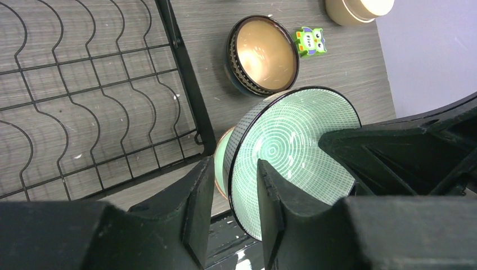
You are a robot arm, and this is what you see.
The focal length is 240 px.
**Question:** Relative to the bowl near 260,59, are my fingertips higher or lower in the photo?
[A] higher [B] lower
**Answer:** B

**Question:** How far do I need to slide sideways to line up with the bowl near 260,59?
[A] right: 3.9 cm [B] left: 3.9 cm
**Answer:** A

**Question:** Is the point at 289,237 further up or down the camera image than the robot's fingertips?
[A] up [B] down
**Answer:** B

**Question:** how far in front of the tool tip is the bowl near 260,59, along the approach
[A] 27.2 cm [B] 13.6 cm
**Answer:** A

